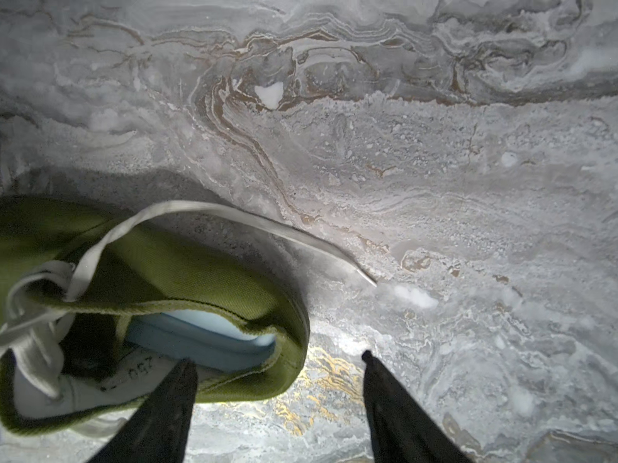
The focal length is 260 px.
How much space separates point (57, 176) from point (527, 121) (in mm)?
359

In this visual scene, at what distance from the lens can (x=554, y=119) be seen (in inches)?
8.28

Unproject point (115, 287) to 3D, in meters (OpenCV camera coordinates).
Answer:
(-0.114, 0.030, 0.141)

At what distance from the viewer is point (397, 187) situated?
204 mm

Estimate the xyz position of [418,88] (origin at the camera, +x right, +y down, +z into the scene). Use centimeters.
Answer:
(7.9, -9.9, 20.1)

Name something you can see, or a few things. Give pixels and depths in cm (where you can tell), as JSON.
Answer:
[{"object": "pale blue foam insole", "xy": [198, 337]}, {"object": "olive canvas shoe", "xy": [162, 272], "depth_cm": 14.9}, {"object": "flat white lace", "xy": [202, 207]}, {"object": "marble-patterned table", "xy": [443, 180], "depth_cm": 20.7}]

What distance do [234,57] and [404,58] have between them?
0.414ft

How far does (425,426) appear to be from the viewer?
0.068 meters

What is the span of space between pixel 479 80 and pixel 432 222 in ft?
0.336

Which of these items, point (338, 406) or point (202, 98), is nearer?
point (202, 98)

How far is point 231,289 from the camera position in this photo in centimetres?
15.6

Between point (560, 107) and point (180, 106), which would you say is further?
point (560, 107)

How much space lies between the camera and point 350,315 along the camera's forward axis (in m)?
0.209

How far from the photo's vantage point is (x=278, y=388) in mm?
172

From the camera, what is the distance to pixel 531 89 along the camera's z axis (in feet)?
0.680

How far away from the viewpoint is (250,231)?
0.198m

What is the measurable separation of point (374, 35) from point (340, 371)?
0.787 ft
